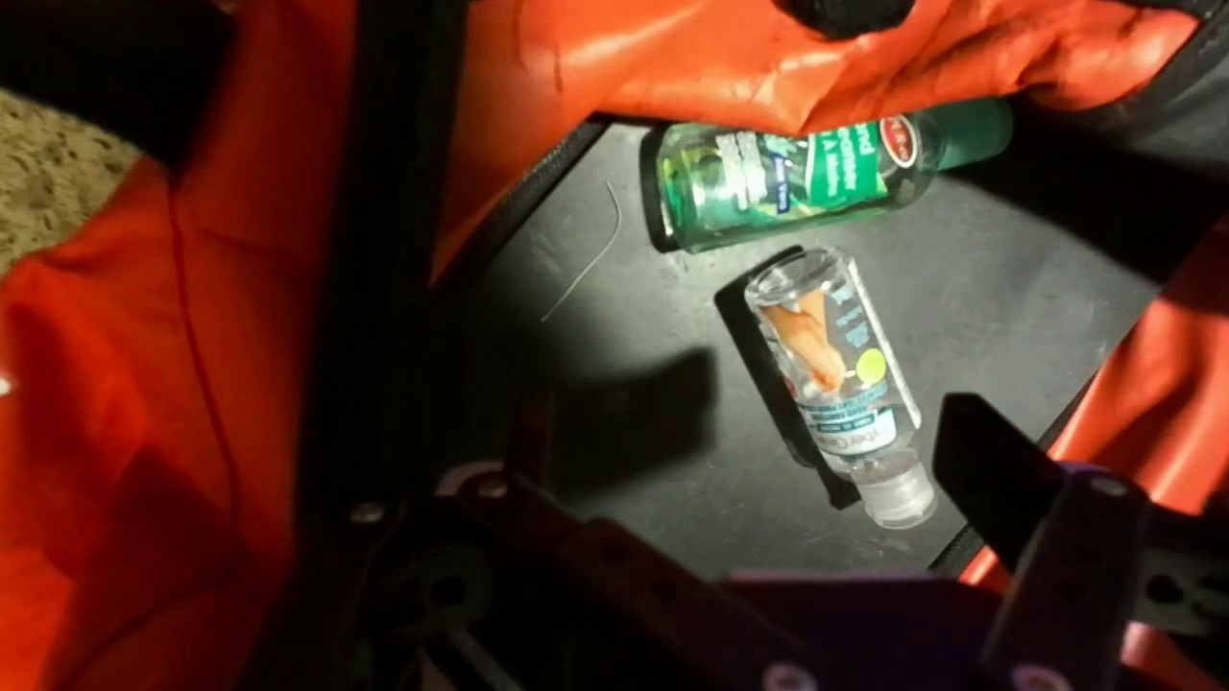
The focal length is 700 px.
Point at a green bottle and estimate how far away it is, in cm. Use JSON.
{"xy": [753, 185], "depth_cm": 20.5}
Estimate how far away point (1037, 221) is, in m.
0.262
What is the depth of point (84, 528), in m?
0.155
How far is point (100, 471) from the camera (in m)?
0.153
